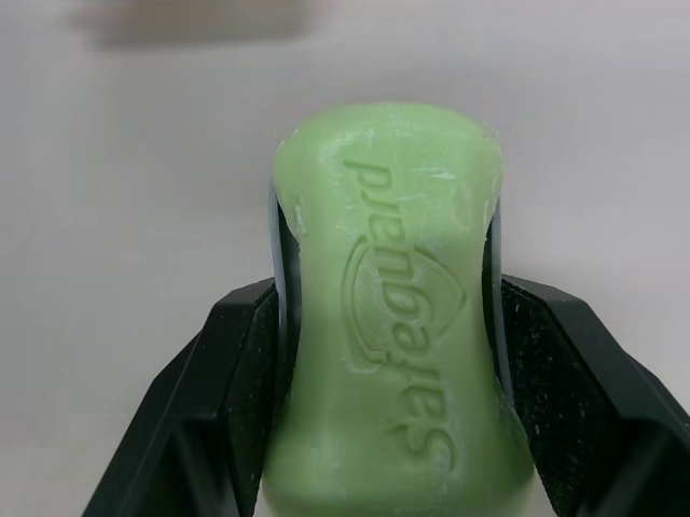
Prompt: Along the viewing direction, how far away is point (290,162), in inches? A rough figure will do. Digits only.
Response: 3

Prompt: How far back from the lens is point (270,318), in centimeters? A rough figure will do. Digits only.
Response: 8

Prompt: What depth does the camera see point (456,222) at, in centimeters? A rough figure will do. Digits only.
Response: 8

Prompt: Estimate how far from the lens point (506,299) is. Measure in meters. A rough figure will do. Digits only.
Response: 0.08

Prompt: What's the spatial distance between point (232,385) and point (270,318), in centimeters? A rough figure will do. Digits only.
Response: 2

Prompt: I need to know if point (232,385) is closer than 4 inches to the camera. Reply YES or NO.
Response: YES

